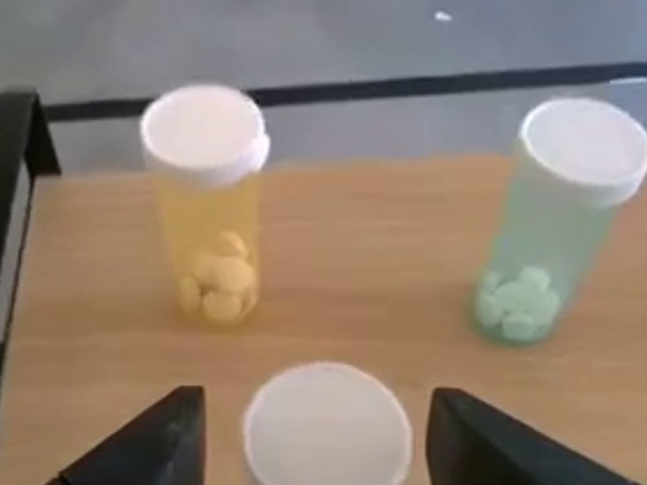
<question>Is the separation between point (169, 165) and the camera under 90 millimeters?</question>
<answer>No.</answer>
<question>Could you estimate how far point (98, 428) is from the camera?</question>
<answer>174 millimeters.</answer>
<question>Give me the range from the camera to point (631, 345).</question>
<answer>205 millimeters.</answer>
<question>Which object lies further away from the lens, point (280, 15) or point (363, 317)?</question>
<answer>Point (280, 15).</answer>
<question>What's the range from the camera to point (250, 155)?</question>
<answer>155 millimeters.</answer>
